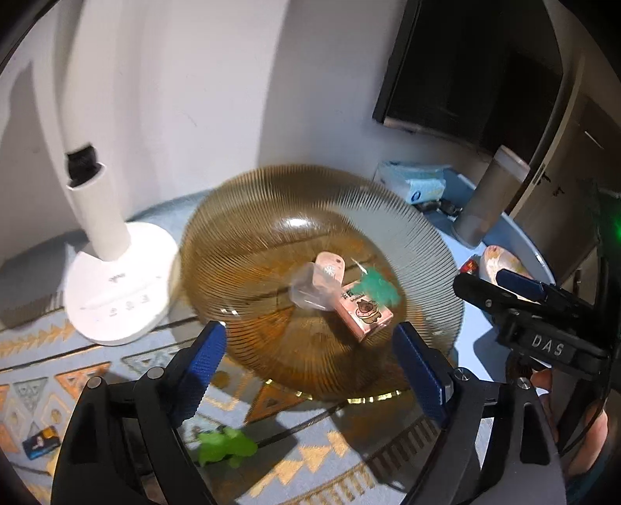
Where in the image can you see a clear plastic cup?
(310, 287)

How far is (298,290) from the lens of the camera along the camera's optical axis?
24.6 centimetres

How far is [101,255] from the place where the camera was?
0.631 ft

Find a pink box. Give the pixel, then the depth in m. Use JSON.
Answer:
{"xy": [365, 311], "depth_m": 0.222}

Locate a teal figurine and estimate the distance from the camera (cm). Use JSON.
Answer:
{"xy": [378, 287], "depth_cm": 24.8}

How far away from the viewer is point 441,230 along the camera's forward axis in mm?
408

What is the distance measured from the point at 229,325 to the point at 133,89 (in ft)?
0.876

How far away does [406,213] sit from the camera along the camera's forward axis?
28.9 centimetres

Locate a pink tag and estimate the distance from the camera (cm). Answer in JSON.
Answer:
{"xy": [330, 268], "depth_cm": 26.7}

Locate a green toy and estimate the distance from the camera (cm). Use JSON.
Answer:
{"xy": [226, 446], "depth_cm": 12.7}

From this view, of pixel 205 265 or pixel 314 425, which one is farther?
pixel 205 265

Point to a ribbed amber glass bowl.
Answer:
[271, 209]

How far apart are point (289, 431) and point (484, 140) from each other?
54.5cm

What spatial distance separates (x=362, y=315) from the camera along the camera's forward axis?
0.719 feet

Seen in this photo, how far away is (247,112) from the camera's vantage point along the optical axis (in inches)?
9.92

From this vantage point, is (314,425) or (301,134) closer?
(314,425)

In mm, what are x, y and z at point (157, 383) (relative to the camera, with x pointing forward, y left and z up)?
(60, 52, -44)

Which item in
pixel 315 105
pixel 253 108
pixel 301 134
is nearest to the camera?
pixel 253 108

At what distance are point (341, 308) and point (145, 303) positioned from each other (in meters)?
0.190

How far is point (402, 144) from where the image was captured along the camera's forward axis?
1.367ft

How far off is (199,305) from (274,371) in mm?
81

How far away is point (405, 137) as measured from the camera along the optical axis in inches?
15.94

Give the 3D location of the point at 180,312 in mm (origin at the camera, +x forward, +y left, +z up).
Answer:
(207, 128, -58)
